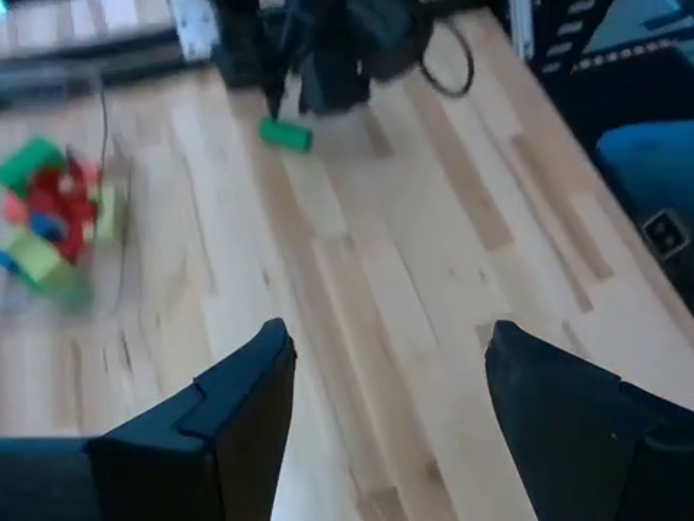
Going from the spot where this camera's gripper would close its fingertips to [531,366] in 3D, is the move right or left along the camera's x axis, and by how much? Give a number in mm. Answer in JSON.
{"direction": "right", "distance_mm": 23}

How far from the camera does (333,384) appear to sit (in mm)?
458

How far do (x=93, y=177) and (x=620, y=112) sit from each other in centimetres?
177.0

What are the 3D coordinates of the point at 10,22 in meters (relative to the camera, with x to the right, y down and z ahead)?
(-0.468, -0.331, 0.647)

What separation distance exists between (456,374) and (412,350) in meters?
0.048

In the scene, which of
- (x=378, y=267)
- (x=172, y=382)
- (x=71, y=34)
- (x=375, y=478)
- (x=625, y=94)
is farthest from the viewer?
(x=625, y=94)

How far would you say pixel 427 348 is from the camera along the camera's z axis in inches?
18.74

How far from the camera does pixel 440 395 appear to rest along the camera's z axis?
0.456 metres

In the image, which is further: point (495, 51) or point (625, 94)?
point (625, 94)

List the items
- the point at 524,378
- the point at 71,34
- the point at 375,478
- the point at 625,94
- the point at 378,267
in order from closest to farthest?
the point at 524,378, the point at 375,478, the point at 378,267, the point at 71,34, the point at 625,94

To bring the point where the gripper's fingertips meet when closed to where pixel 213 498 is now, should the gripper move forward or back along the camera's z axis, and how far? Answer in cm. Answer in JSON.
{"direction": "back", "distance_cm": 5.1}

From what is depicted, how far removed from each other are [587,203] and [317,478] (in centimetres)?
43.2

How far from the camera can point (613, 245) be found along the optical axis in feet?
1.748

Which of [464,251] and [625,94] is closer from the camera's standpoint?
[464,251]

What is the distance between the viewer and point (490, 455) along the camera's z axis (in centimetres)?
43.4

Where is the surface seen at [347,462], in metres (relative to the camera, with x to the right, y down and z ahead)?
(0.001, 0.186, 0.428)

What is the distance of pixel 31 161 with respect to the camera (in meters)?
0.447

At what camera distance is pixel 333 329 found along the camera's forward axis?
18.97 inches

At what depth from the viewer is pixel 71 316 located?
18.80 inches

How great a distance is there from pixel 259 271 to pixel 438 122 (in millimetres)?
300

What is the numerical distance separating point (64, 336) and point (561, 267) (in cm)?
53.2

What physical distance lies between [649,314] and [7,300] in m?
0.679

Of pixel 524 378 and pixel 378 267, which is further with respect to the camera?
pixel 378 267

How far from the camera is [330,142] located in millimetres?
583

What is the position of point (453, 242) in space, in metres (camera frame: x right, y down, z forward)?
(0.120, -0.020, 0.528)

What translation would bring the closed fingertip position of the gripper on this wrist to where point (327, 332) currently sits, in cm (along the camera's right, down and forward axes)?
(-3.0, 5.3, 37.1)

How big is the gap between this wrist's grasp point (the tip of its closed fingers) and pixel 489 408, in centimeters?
38.6
